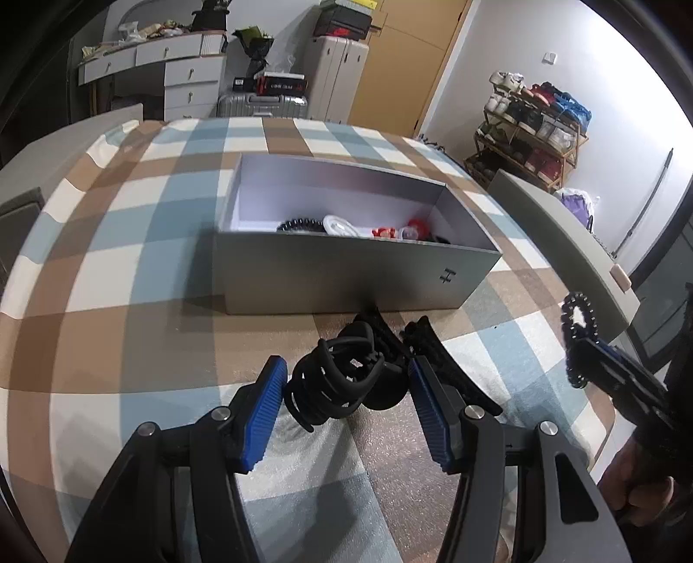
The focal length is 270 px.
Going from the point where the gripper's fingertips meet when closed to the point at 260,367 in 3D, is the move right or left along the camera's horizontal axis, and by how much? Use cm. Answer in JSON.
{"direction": "left", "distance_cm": 4.8}

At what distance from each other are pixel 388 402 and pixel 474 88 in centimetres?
245.1

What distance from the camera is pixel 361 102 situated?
1787 millimetres

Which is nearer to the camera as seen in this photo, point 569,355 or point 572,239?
point 569,355

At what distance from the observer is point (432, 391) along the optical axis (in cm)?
8.9

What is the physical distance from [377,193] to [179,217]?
0.179 meters

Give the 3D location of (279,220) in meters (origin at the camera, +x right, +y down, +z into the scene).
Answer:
(-0.057, -0.064, 0.215)

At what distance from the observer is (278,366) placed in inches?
4.14

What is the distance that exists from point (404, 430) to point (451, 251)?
0.109 meters

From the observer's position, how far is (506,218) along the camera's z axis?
1.301ft

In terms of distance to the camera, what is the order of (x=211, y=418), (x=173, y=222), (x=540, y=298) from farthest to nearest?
(x=540, y=298) → (x=173, y=222) → (x=211, y=418)

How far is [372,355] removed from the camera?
4.17 inches

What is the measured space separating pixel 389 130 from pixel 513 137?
121.7cm

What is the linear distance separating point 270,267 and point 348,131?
468 mm

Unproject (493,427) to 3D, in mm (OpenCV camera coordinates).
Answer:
(45, 40, 66)

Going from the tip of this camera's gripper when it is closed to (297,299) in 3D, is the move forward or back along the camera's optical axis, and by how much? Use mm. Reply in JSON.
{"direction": "forward", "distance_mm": 26}

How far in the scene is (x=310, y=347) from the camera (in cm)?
15.7

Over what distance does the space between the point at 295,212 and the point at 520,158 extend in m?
1.570

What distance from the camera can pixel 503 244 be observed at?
1.070 ft

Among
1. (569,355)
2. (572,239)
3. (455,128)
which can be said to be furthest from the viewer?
(455,128)

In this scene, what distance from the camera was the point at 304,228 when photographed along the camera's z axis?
216 millimetres

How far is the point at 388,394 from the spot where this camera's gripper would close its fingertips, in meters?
0.026

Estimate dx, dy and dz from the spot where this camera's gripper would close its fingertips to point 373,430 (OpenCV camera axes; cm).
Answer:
(1.4, 3.9, 0.3)

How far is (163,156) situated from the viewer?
26.3cm

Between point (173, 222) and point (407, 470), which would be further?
point (173, 222)

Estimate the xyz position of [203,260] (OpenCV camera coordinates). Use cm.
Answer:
(-10.6, -2.7, 17.6)

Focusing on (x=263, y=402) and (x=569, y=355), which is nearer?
(x=263, y=402)
